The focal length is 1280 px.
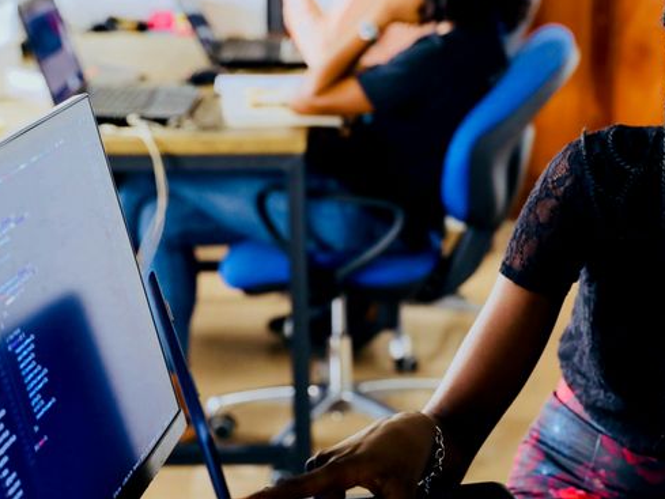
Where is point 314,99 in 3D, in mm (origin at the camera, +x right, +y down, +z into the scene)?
(-33, -288, 2479)

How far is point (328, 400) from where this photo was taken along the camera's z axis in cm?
290

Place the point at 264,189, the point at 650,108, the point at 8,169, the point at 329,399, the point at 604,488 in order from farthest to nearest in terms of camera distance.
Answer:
the point at 650,108 > the point at 329,399 > the point at 264,189 > the point at 604,488 > the point at 8,169

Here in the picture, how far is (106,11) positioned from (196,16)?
3.08ft

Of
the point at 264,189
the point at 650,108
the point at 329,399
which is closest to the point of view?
the point at 264,189

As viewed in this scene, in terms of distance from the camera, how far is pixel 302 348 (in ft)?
8.27

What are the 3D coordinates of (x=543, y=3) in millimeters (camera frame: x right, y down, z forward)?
(676, -791, 4085)

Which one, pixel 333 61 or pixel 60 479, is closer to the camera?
pixel 60 479

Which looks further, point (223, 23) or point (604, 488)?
point (223, 23)

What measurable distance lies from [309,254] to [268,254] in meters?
0.08

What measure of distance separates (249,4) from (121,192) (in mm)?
1837

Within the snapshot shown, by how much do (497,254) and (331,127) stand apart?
1477mm

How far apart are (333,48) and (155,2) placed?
181 cm

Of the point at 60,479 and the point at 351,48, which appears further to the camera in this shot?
the point at 351,48

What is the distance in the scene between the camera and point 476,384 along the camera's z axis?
1.29 m

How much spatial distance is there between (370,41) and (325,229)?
1.28 ft

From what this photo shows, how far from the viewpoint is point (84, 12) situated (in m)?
4.24

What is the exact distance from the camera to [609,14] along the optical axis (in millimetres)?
4075

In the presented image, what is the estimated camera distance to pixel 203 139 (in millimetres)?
2385

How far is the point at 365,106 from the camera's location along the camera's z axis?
2.49 metres

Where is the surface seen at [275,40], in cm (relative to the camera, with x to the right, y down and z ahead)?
(-15, -57, 353)

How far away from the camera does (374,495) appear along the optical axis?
1.07 metres

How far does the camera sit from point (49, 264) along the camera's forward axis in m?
0.89
